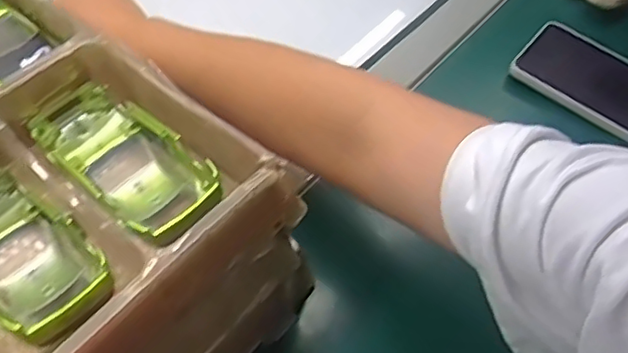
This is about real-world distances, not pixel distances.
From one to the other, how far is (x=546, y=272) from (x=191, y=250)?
0.168 meters

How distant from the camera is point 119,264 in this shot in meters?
0.306

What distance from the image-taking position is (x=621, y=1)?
0.638 metres

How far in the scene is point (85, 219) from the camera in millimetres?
320

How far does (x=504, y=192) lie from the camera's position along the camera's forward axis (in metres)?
0.308

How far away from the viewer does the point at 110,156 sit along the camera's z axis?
1.207 feet

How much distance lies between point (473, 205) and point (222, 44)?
229 millimetres

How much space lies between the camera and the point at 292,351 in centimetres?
50.4

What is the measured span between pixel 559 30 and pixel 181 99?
1.348 ft

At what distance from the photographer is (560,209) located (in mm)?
286

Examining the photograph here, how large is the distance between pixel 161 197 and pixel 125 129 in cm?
5.2

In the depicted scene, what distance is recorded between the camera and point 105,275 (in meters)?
0.276

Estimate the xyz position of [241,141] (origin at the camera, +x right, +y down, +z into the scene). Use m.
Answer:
(-0.038, -0.018, 0.325)

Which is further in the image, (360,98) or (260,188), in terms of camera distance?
(360,98)

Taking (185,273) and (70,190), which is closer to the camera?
(185,273)

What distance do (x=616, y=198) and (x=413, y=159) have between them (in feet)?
0.394

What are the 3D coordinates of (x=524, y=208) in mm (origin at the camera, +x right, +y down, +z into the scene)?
(102, 16, 300)

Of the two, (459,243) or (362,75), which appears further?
(362,75)

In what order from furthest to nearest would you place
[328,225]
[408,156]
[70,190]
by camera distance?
[328,225]
[408,156]
[70,190]

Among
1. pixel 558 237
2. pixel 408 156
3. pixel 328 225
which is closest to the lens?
pixel 558 237

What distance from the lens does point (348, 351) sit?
496 millimetres

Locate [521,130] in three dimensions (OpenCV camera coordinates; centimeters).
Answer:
(11.0, -2.4, 33.1)

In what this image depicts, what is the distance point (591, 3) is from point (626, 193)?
0.426m
